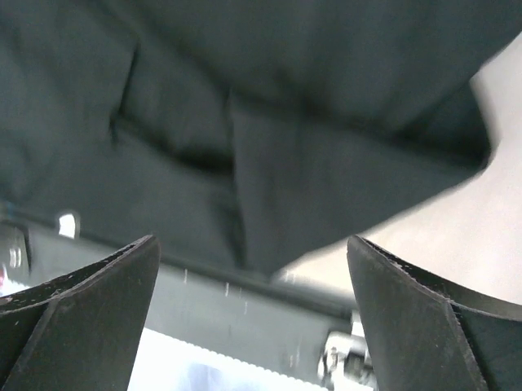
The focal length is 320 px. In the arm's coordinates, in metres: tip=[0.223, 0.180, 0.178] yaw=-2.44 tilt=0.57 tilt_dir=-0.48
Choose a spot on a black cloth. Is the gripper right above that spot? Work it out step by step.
Black cloth: at (250, 132)
Spot straight below the gripper: (294, 164)
Error right in the image ~ -0.039 m
Error up in the image ~ 0.028 m
Image right, in the arm's axes = (cos(yaw), sin(yaw)) = (cos(-2.44), sin(-2.44)) = (-0.764, -0.645)
Image up, in the arm's axes = (-sin(yaw), cos(yaw)) = (0.645, -0.764)
Move = error right * image right + error up * image up = -0.039 * (-0.764, -0.645) + 0.028 * (0.645, -0.764) = (0.048, 0.004) m
Target = tip + move = (0.223, 0.180) + (0.048, 0.004) = (0.271, 0.184) m
Distance to move = sqrt(0.048**2 + 0.004**2) = 0.048 m
Lined up (within 0.02 m)? 0.048 >= 0.02, so no
